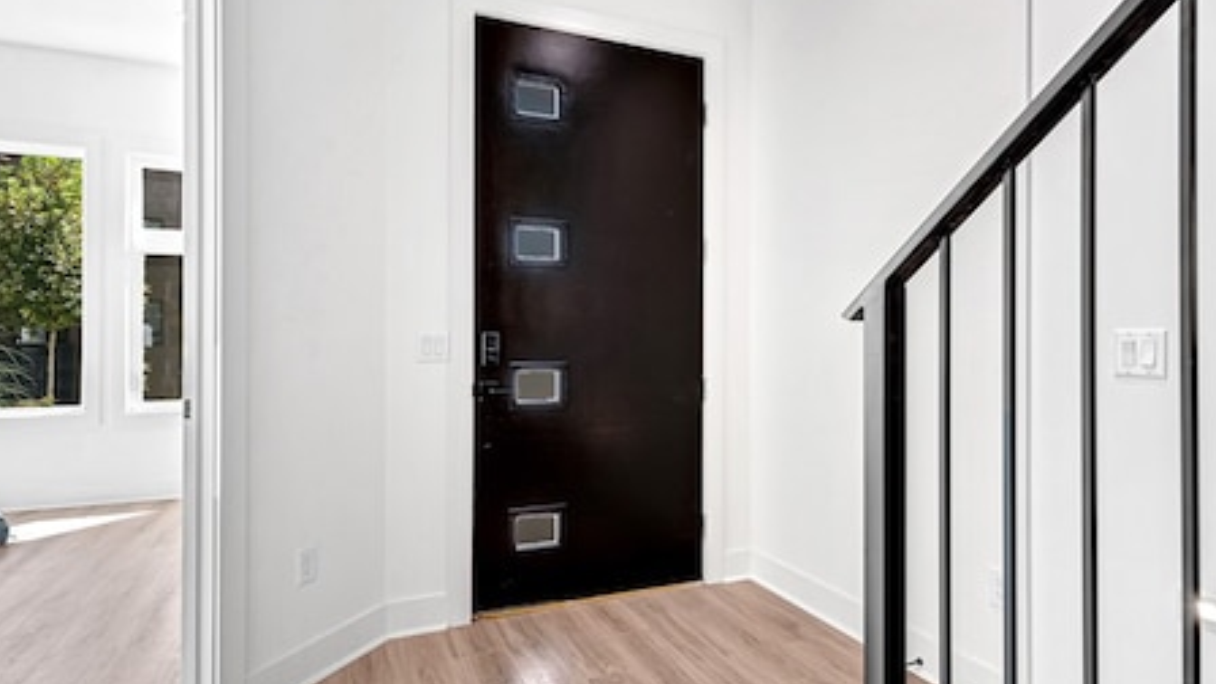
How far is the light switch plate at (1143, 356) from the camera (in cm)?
179.1
